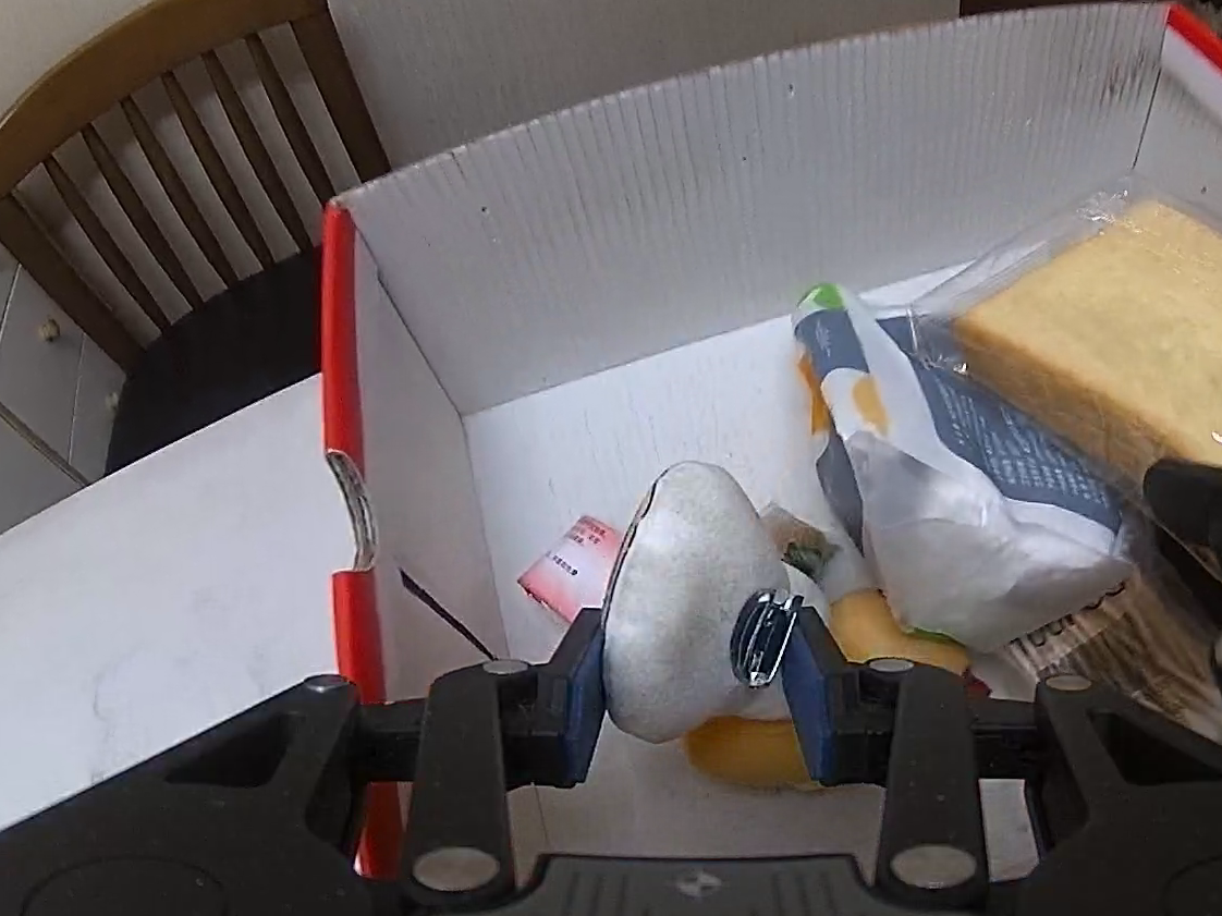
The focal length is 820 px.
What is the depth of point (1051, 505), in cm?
17.1
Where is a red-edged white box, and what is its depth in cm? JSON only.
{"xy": [706, 165], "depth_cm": 23.3}
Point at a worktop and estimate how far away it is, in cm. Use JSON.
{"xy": [51, 669], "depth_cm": 25.8}
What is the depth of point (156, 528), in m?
0.288
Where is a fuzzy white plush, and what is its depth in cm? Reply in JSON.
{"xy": [679, 602], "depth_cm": 13.5}
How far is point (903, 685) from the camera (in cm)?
9.8
